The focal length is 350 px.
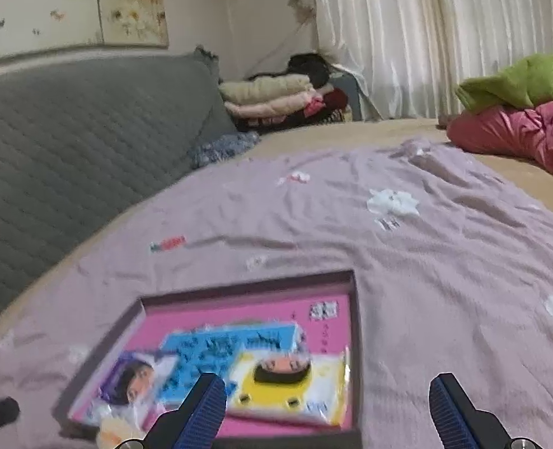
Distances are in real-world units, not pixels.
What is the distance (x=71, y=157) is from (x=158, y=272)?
59.2cm

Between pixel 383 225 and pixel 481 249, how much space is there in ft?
0.523

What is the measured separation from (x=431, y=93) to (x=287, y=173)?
2.167 metres

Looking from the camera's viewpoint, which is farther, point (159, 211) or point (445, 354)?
point (159, 211)

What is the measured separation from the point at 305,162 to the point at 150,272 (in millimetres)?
559

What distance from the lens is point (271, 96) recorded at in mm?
1886

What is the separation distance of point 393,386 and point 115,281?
0.509 m

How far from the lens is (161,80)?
1382 millimetres

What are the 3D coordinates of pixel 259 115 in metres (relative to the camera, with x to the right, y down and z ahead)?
(-0.108, -0.629, 1.919)

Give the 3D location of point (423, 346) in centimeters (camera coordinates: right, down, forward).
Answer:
(13.3, 10.9, 27.9)

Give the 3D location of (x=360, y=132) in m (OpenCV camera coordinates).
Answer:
(0.339, -0.396, 1.403)

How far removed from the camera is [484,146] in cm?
87.0

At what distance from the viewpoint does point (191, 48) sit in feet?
6.673

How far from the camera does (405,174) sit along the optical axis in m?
0.717

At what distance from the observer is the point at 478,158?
2.740ft

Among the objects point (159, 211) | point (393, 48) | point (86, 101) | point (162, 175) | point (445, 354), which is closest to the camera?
point (445, 354)

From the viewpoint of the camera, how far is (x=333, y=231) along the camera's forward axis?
1.767 ft

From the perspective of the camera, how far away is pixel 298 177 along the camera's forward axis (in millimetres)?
841

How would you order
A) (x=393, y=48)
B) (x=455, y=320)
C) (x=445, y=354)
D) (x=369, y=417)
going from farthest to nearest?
1. (x=393, y=48)
2. (x=455, y=320)
3. (x=445, y=354)
4. (x=369, y=417)

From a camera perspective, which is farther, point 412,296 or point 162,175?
point 162,175

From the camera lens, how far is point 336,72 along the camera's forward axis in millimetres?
2571

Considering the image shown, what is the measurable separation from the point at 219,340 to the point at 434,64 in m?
2.735

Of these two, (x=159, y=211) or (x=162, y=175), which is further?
(x=162, y=175)
